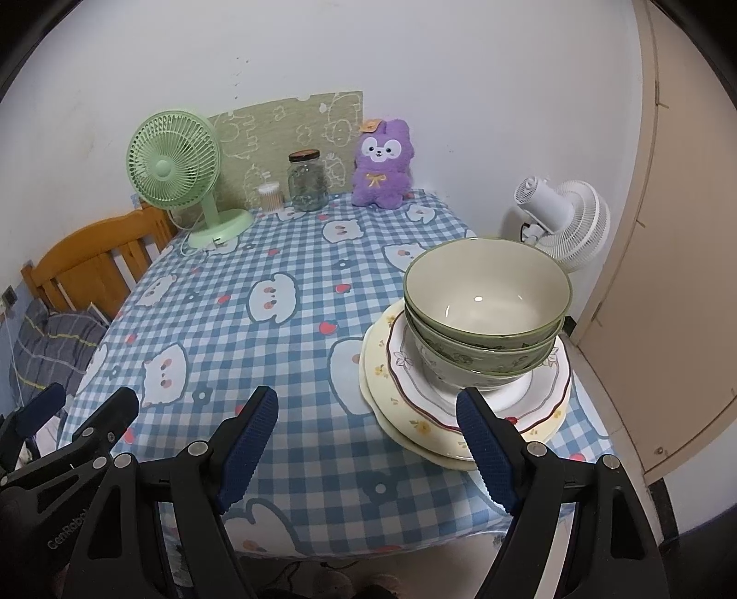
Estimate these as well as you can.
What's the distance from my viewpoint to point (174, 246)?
approx. 57.2 centimeters
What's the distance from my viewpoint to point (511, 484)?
approx. 6.1 centimeters
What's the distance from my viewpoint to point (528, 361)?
approx. 16.0 centimeters
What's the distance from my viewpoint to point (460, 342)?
approx. 16.1 centimeters
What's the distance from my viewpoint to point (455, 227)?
approx. 51.9 centimeters
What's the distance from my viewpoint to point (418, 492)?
approx. 19.8 centimeters
